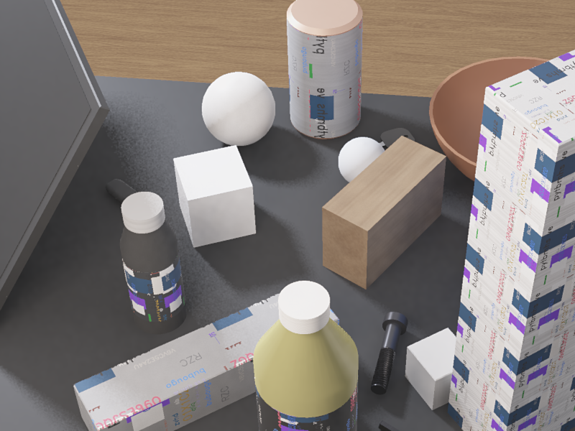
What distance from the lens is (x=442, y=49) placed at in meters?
2.58

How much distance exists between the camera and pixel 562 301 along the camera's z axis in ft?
2.15

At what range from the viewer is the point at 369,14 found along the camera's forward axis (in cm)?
269.2

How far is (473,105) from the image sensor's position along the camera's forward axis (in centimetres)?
100.6

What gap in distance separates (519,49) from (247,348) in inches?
76.08

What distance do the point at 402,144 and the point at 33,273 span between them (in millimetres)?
321

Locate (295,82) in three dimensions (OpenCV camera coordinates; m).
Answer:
(0.007, -0.118, 0.982)

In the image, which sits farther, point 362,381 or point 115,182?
point 115,182

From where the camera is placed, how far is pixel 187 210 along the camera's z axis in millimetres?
898

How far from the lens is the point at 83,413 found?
2.552 ft

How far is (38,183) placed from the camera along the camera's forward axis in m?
0.81

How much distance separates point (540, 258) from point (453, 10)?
2167 mm

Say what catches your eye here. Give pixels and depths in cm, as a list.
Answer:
- can (325, 66): 95.3 cm
- ball (238, 108): 96.5 cm

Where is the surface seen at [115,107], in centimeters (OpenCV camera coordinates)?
(-16.6, -10.4, 106.0)

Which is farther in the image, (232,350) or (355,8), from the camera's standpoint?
(355,8)

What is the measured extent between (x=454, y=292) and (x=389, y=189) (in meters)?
0.10

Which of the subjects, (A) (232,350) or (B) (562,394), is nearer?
(B) (562,394)

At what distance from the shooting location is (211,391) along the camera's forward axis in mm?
781
